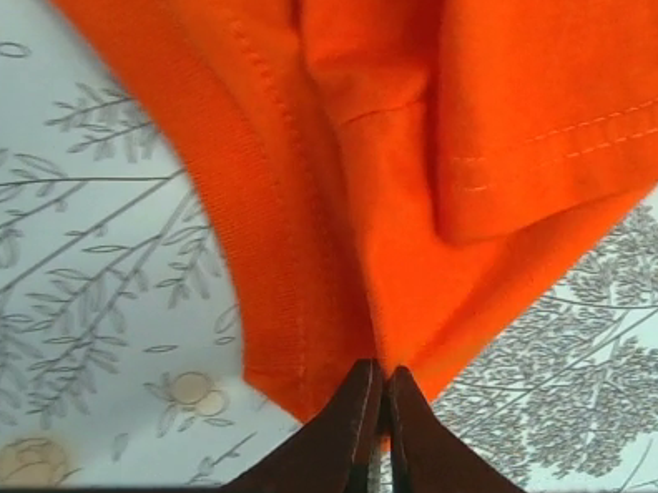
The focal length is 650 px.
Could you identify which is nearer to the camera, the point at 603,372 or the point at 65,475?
the point at 65,475

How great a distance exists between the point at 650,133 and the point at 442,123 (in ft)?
0.182

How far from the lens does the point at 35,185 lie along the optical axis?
0.476 feet

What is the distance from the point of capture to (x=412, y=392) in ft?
0.391

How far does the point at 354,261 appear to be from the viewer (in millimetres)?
160

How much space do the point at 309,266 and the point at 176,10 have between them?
2.47 inches

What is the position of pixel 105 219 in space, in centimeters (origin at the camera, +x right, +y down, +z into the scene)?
(-5.0, -0.6, 15.1)

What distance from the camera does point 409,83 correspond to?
14.6 centimetres

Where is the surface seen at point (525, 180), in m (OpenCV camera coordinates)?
(0.046, -0.016, 0.151)

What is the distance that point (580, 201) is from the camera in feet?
0.517

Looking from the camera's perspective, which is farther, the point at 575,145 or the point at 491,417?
the point at 491,417

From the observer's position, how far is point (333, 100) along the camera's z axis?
148mm

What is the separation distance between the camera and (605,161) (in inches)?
6.16

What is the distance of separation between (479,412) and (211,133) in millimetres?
119

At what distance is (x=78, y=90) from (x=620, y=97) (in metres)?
0.123

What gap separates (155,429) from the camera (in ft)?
0.567

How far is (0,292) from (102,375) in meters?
0.030

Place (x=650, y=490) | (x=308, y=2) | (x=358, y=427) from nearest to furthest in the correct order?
(x=358, y=427) → (x=308, y=2) → (x=650, y=490)

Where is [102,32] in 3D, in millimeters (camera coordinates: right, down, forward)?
(-44, -42, 135)

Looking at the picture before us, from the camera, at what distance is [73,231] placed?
150 millimetres

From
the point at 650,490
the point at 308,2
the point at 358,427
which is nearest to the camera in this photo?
the point at 358,427

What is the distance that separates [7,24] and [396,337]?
0.104 m

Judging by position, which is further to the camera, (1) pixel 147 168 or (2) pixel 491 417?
(2) pixel 491 417
